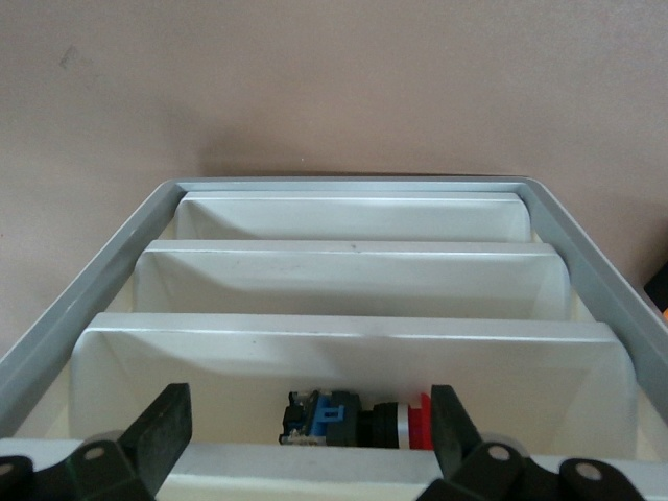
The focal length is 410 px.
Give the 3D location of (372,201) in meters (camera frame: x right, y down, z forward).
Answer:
(0.025, -0.039, 0.297)

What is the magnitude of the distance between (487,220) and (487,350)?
0.454 ft

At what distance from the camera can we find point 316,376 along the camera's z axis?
21.1 cm

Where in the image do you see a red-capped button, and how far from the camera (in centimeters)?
(360, 419), 20.9 centimeters

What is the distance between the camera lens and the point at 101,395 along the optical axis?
7.96 inches

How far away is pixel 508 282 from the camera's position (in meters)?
0.244

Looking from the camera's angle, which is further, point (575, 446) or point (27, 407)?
point (575, 446)

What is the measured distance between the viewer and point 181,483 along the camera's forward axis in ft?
0.432

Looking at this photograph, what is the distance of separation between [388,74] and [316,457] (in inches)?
9.25

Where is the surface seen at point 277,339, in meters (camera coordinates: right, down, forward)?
(-0.028, 0.040, 0.191)

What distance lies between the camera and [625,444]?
17.1 cm

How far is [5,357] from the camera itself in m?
0.169

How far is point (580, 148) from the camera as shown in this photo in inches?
11.19

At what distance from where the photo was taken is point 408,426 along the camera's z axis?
20.2 cm

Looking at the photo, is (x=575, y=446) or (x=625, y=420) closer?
(x=625, y=420)

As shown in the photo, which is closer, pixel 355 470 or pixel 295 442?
pixel 355 470

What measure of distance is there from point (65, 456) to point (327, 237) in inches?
8.47

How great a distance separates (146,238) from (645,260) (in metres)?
0.384
